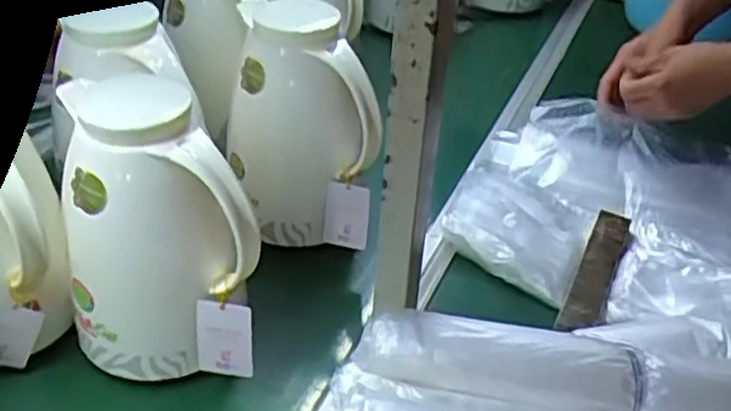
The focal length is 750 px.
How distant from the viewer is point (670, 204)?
0.962 meters

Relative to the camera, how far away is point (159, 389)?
69.6 cm

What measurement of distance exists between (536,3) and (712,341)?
988 mm

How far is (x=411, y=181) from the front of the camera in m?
0.570

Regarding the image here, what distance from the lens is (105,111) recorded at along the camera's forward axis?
24.46 inches

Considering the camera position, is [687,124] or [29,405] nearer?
[29,405]

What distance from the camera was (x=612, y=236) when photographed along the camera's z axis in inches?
34.90

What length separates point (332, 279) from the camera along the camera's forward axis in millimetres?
860

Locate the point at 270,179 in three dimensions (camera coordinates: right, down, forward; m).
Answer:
(-0.104, -0.028, 0.817)

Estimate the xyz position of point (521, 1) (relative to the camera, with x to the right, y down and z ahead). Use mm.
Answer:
(311, -405, 1492)

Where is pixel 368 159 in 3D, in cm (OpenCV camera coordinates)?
(0.3, -4.7, 77.2)

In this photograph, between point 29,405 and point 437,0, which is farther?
point 29,405

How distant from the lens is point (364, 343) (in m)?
0.625

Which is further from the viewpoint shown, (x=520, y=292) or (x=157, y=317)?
(x=520, y=292)

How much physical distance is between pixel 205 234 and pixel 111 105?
13.3 cm

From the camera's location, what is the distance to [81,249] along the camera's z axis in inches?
24.87

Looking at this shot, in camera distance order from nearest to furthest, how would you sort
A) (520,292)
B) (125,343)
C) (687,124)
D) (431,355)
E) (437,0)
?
(437,0) < (431,355) < (125,343) < (520,292) < (687,124)

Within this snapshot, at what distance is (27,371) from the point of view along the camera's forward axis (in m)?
0.694

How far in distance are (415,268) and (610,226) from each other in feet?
1.212

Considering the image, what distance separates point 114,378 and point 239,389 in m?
0.115

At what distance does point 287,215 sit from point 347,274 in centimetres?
9.7

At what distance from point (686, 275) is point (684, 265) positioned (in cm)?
2.1

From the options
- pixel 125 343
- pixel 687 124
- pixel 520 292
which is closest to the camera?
pixel 125 343
